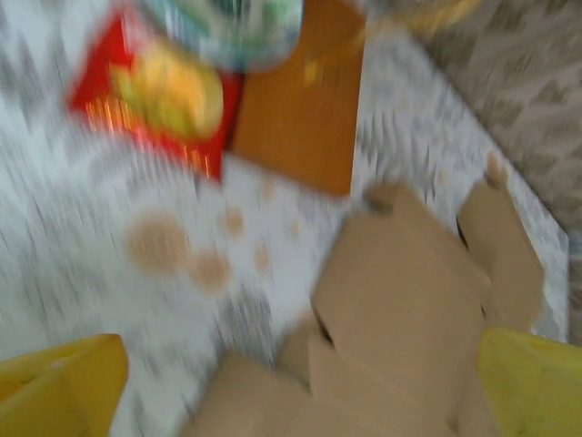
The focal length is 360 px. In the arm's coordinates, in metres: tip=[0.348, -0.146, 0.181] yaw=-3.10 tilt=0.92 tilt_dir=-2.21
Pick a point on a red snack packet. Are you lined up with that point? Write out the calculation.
Red snack packet: at (118, 64)
Going straight down, the gripper lands at: (133, 322)
Offset right in the picture ≈ -0.027 m
Offset up in the picture ≈ 0.156 m
Picture right, in the arm's axes = (cos(yaw), sin(yaw)) = (cos(-3.10), sin(-3.10)) = (-0.999, -0.042)
Picture up, in the arm's axes = (-sin(yaw), cos(yaw)) = (0.042, -0.999)
Move = offset right × picture right + offset up × picture up = -0.027 × (-0.999, -0.042) + 0.156 × (0.042, -0.999) = (0.034, -0.155) m
New position = tip + move = (0.348, -0.146) + (0.034, -0.155) = (0.382, -0.301) m
Length of the move = √(0.034² + (-0.155)²) = 0.159 m
Lined up (within 0.02 m)? 0.159 ≥ 0.02, so no
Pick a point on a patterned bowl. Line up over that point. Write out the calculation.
Patterned bowl: at (237, 35)
Going straight down, the gripper lands at: (133, 322)
Offset right in the picture ≈ 0.047 m
Offset up in the picture ≈ 0.202 m
Picture right, in the arm's axes = (cos(yaw), sin(yaw)) = (cos(-3.10), sin(-3.10)) = (-0.999, -0.042)
Picture up, in the arm's axes = (-sin(yaw), cos(yaw)) = (0.042, -0.999)
Move = offset right × picture right + offset up × picture up = 0.047 × (-0.999, -0.042) + 0.202 × (0.042, -0.999) = (-0.038, -0.204) m
New position = tip + move = (0.348, -0.146) + (-0.038, -0.204) = (0.310, -0.350) m
Length of the move = √((-0.038)² + (-0.204)²) = 0.208 m
Lined up already (within 0.02 m)? 0.208 ≥ 0.02, so no
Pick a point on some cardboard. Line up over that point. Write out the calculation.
Cardboard: at (296, 127)
Going straight down, the gripper lands at: (133, 322)
Offset right in the picture ≈ 0.108 m
Offset up in the picture ≈ 0.151 m
Picture right, in the arm's axes = (cos(yaw), sin(yaw)) = (cos(-3.10), sin(-3.10)) = (-0.999, -0.042)
Picture up, in the arm's axes = (-sin(yaw), cos(yaw)) = (0.042, -0.999)
Move = offset right × picture right + offset up × picture up = 0.108 × (-0.999, -0.042) + 0.151 × (0.042, -0.999) = (-0.102, -0.155) m
New position = tip + move = (0.348, -0.146) + (-0.102, -0.155) = (0.246, -0.301) m
Length of the move = √((-0.102)² + (-0.155)²) = 0.186 m
Lined up already (within 0.02 m)? 0.186 ≥ 0.02, so no
